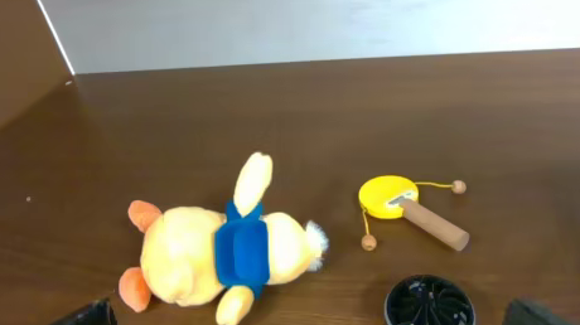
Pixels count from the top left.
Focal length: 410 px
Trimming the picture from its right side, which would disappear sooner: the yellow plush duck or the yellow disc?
The yellow disc

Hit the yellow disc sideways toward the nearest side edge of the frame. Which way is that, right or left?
Right

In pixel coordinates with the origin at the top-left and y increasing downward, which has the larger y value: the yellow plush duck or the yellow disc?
The yellow plush duck

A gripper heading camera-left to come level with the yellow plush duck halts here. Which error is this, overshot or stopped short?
Stopped short

